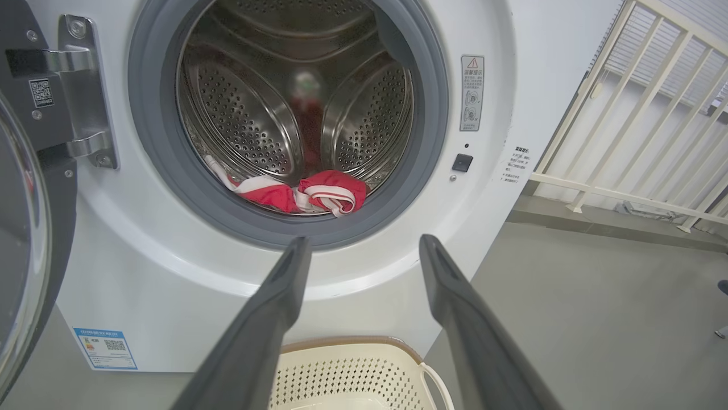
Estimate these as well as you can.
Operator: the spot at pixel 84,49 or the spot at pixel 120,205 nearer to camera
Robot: The spot at pixel 84,49 sits closer.
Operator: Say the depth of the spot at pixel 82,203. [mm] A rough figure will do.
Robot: It's 291 millimeters away.
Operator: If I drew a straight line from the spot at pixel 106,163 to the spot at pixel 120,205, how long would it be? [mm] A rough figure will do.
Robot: Around 53 millimeters.
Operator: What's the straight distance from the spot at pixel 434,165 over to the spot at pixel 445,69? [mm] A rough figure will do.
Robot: I'd say 110 millimeters.
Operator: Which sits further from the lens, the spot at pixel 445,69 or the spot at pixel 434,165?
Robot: The spot at pixel 434,165 sits farther back.
